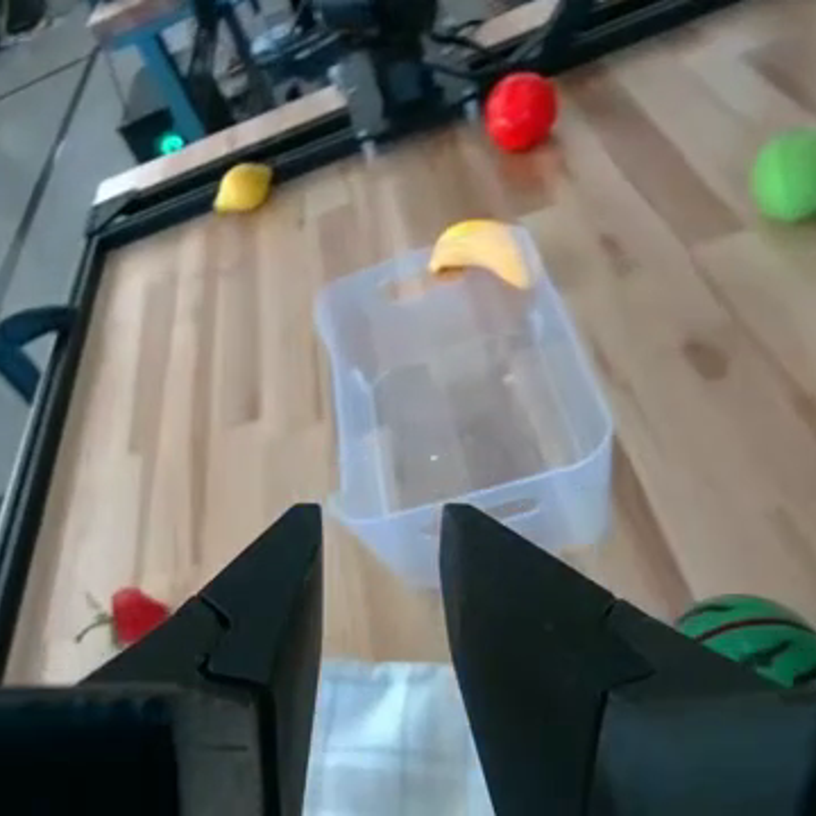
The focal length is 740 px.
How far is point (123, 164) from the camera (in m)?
3.562
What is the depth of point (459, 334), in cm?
53.5
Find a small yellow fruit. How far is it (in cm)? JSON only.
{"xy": [243, 189], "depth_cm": 75.5}
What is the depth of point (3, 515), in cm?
57.7
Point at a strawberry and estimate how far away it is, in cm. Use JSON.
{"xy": [123, 615], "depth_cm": 45.5}
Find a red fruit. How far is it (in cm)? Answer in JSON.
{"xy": [520, 109], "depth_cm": 62.8}
